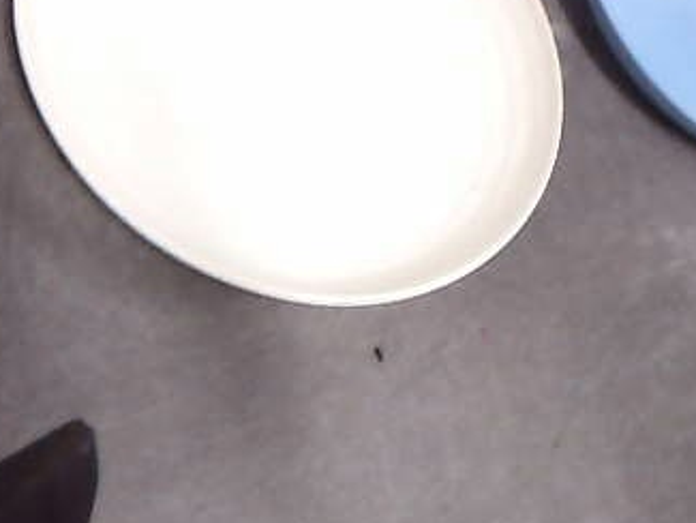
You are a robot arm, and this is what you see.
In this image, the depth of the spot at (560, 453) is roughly 355 mm.
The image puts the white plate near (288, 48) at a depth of 370 mm.
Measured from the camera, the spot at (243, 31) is 366 mm away.
